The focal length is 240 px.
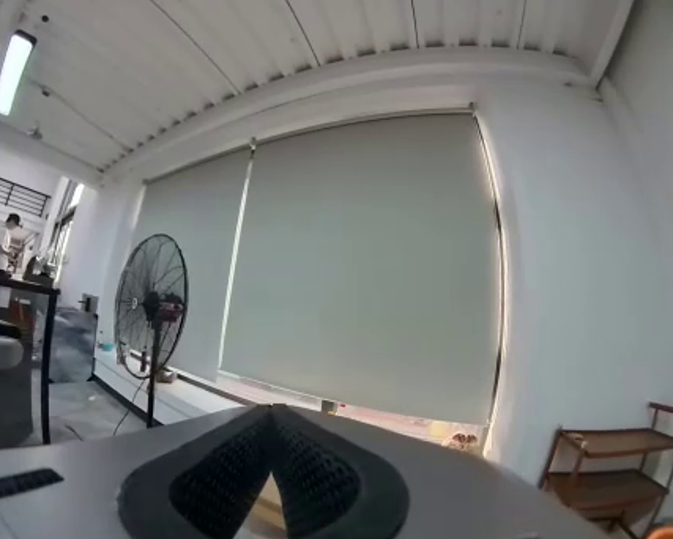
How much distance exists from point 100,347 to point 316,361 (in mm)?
2566

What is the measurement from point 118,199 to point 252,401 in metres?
3.007

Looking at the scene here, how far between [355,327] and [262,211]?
1.087 metres

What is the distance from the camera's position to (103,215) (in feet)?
7.510

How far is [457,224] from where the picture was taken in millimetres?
1398

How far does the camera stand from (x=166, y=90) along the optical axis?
154.4 cm

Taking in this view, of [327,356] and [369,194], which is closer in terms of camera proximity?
[327,356]

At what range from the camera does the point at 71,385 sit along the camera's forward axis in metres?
1.364

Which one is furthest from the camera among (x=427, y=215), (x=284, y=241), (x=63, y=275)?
(x=63, y=275)

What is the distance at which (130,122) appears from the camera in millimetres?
1766

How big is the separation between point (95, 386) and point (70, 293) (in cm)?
187.9

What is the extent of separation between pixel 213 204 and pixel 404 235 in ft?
5.288

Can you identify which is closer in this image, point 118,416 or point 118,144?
point 118,416

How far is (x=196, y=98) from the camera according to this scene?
5.658ft

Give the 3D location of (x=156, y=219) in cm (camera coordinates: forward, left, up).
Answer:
(214.7, 195.1, 59.9)

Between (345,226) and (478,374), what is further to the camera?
(345,226)

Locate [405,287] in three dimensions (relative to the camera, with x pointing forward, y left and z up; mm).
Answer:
(1385, -394, -99)

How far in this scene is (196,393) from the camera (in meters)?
1.486

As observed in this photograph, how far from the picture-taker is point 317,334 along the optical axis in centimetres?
143.0

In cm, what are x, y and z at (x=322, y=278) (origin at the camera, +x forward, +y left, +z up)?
(151.2, 8.7, -5.4)

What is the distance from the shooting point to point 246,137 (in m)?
1.913

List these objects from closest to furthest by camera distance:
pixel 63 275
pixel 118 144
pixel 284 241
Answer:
1. pixel 284 241
2. pixel 118 144
3. pixel 63 275

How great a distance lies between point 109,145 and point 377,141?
3205 mm
